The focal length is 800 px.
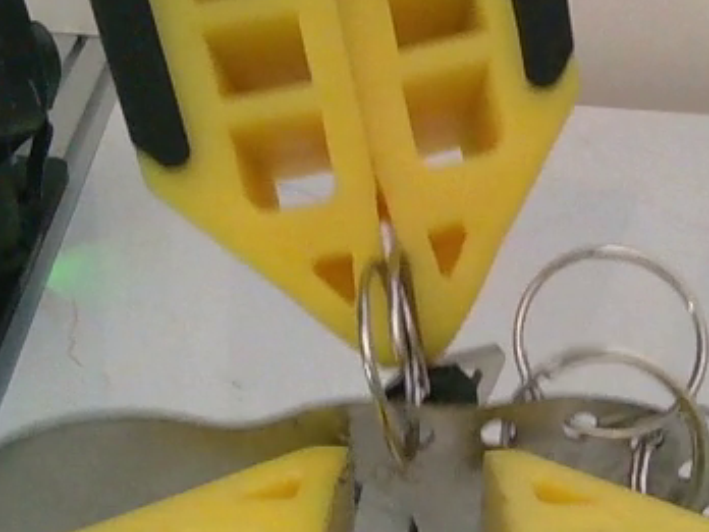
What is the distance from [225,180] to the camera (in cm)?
9.0

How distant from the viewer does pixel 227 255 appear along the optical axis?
44.6cm

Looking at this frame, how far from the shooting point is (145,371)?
0.371 metres

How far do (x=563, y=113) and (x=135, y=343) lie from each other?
12.84 inches

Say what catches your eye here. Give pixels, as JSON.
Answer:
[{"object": "silvery key", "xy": [473, 424]}]

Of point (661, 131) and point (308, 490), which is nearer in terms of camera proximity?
point (308, 490)

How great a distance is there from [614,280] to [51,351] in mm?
302

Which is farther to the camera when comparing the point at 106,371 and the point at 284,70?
the point at 106,371

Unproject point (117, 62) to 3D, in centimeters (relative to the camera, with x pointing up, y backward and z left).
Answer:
(2.2, -8.6, 2.5)

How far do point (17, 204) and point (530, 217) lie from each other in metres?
0.301

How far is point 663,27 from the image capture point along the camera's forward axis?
2.265 ft

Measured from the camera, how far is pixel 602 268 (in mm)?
472

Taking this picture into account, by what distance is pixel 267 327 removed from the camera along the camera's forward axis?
403 mm

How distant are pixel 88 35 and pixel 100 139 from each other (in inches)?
6.70

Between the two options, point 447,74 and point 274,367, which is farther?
point 274,367

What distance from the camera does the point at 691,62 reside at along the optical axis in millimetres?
714

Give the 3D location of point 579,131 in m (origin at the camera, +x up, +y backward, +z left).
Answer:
(0.107, -0.619, -0.179)

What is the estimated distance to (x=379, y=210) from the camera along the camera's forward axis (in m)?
0.093
